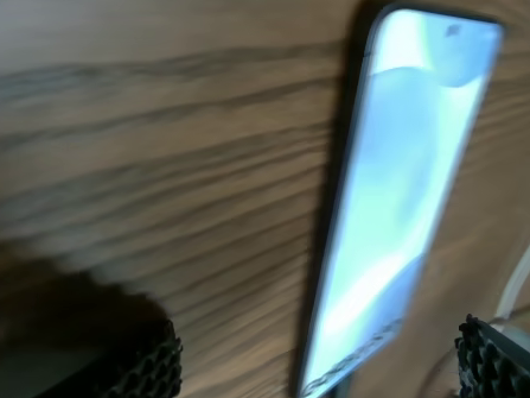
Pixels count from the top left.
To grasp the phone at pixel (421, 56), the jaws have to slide right.
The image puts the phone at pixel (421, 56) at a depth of 107 mm.
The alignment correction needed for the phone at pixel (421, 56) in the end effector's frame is 32 mm to the right and 62 mm up.
